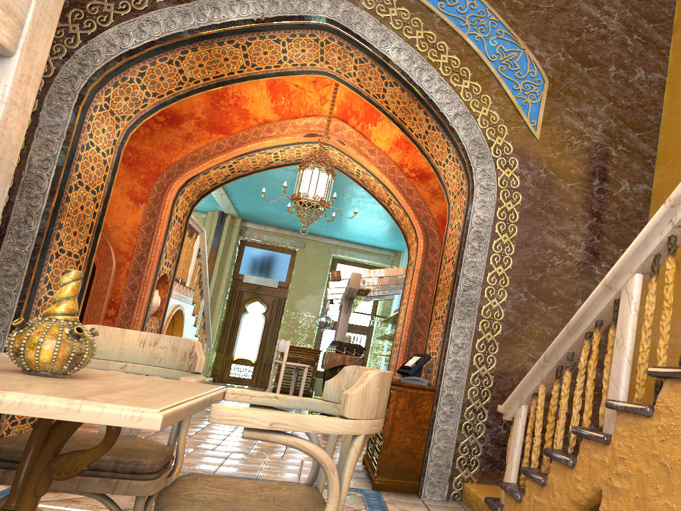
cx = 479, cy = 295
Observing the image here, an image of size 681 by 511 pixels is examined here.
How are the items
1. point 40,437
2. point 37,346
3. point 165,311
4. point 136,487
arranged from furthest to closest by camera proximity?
point 165,311, point 136,487, point 40,437, point 37,346

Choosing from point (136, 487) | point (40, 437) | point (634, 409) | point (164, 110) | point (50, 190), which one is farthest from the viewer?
point (164, 110)

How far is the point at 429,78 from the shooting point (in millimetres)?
5704

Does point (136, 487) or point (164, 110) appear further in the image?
point (164, 110)

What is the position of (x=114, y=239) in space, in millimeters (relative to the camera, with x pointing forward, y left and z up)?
(7767, 4992, 780)

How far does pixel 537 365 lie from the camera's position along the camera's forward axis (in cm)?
424

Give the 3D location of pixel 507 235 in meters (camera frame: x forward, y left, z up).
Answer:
(5.88, -0.30, 0.62)

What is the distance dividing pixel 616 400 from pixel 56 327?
97.0 inches

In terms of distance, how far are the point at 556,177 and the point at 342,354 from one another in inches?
206

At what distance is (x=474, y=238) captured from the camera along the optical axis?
18.6 ft

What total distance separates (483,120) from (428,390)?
283cm

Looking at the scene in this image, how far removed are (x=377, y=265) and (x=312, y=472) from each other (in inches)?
572

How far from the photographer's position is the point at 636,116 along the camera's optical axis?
21.1 ft

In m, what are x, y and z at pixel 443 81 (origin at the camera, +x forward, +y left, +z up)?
(5.76, 0.38, 2.18)

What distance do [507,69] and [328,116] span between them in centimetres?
295

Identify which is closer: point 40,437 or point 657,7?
point 40,437

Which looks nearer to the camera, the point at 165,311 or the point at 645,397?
the point at 645,397

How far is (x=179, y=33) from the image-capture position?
205 inches

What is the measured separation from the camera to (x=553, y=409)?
13.2 ft

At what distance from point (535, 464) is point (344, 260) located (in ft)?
43.1

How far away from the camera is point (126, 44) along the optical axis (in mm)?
4982

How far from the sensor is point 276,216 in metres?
14.5

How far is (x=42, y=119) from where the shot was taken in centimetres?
476
